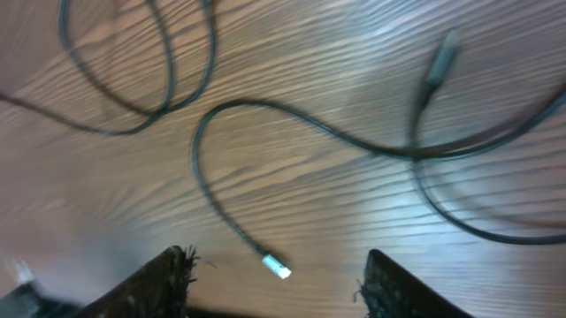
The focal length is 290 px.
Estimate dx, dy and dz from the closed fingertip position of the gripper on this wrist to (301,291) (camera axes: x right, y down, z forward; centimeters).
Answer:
(2.2, 10.8, 20.7)

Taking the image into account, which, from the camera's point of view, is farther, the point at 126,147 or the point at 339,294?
the point at 126,147

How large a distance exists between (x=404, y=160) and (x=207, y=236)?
9.24 inches

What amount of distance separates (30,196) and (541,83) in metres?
0.696

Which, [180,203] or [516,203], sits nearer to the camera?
[516,203]

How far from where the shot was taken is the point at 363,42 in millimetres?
177

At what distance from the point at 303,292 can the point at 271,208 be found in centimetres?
10.6

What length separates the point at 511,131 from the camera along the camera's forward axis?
0.163 meters

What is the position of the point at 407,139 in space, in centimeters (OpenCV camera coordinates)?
(8.4, -1.2, 19.0)

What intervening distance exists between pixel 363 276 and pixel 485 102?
17.2 centimetres

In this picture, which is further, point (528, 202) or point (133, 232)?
point (133, 232)

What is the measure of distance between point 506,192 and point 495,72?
0.075 meters

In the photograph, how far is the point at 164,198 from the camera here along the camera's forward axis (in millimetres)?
337

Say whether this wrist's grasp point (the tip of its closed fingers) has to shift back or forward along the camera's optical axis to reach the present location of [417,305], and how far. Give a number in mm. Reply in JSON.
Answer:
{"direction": "back", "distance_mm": 35}

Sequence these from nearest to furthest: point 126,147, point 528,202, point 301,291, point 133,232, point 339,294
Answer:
point 528,202
point 339,294
point 301,291
point 126,147
point 133,232

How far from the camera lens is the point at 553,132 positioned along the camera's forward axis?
0.155 metres

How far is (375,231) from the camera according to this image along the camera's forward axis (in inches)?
9.11

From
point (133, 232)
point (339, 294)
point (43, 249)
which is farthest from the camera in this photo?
point (43, 249)

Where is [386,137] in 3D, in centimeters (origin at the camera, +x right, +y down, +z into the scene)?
(7.2, -1.4, 19.6)

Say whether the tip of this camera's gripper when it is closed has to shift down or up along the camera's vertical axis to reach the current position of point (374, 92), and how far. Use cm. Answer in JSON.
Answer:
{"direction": "up", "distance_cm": 7.7}

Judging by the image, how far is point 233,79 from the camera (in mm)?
228

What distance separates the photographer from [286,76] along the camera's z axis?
0.682ft

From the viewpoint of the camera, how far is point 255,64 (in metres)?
0.214

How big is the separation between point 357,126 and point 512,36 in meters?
0.095

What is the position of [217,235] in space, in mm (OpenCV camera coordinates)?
(-71, 88, 322)

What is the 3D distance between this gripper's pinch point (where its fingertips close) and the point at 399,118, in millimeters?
135

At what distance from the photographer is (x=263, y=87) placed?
8.64 inches
